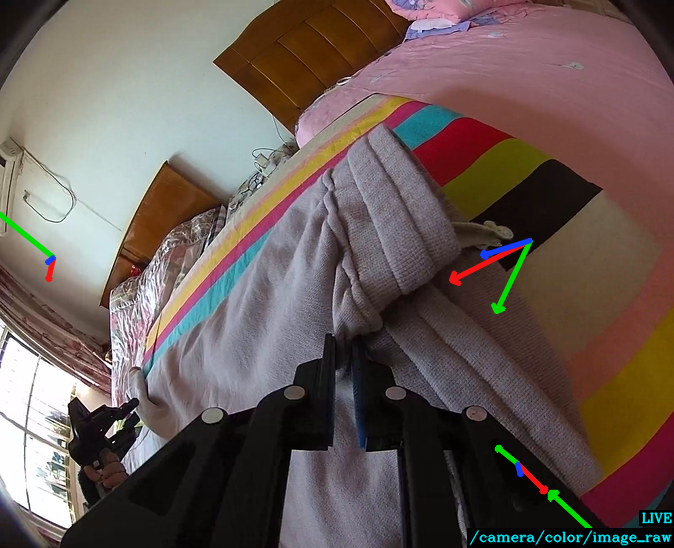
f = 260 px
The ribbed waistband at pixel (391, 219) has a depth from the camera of 11 cm.
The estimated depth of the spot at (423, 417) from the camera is 7 cm.
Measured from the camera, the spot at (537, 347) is 8 cm away.
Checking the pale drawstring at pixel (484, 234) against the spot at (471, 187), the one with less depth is the pale drawstring at pixel (484, 234).
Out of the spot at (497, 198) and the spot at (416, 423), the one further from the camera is the spot at (497, 198).
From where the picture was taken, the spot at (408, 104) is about 24 cm away.
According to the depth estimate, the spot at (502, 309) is 10 cm from the camera.
